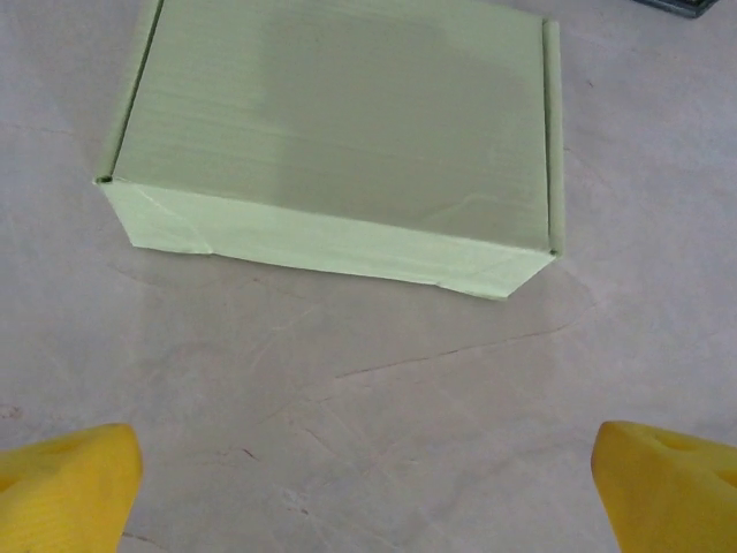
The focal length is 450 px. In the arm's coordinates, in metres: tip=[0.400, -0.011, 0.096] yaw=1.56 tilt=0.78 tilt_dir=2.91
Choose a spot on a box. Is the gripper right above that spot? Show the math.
Box: pixel (335, 151)
Where the gripper would land: (321, 437)
Gap right in the image ≈ -0.003 m
Gap up in the image ≈ 0.089 m
Image right, in the arm's axes = (cos(yaw), sin(yaw)) = (cos(1.56), sin(1.56)) = (0.011, 1.000)
Image up, in the arm's axes = (-sin(yaw), cos(yaw)) = (-1.000, 0.011)
Move = gap right × image right + gap up × image up = -0.003 × (0.011, 1.000) + 0.089 × (-1.000, 0.011) = (-0.089, -0.002) m
New position = tip + move = (0.400, -0.011) + (-0.089, -0.002) = (0.311, -0.013) m
Length of the move = √((-0.089)² + (-0.002)²) = 0.089 m
Lined up (within 0.02 m)? 0.089 ≥ 0.02, so no
